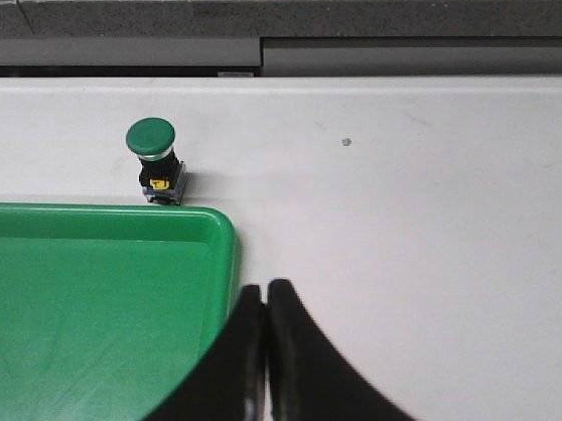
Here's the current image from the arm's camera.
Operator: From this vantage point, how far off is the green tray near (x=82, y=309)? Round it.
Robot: 38 centimetres.
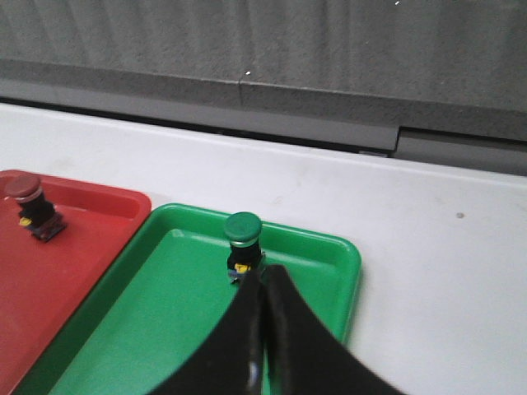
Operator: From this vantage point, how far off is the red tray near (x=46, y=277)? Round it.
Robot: 45 centimetres.
